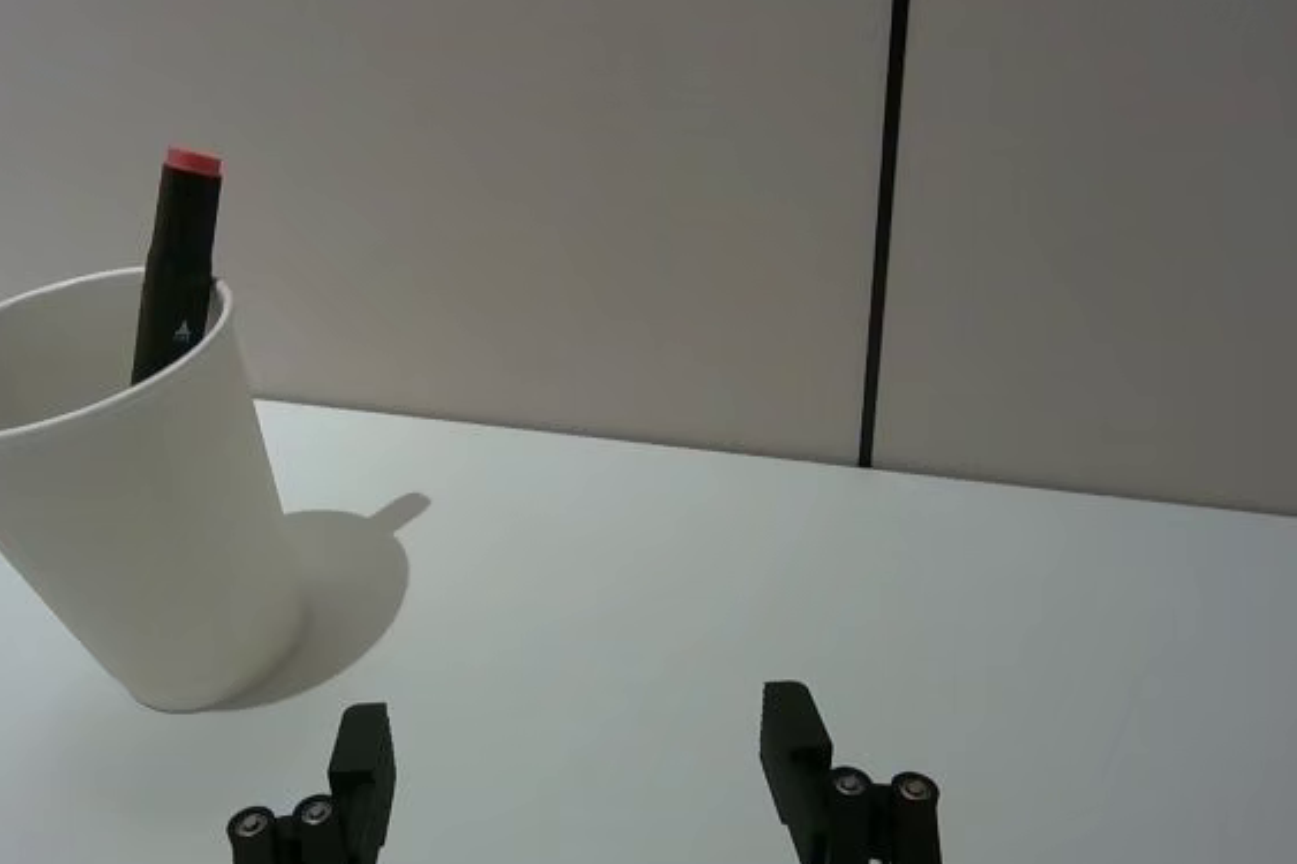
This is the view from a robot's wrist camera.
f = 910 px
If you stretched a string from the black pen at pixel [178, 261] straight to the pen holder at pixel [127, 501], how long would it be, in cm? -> 6.6cm
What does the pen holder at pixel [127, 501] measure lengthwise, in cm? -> 13.7cm
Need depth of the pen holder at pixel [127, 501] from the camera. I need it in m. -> 0.229m
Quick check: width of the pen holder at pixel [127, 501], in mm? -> 81mm
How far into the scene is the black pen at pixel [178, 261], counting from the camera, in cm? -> 24.5cm
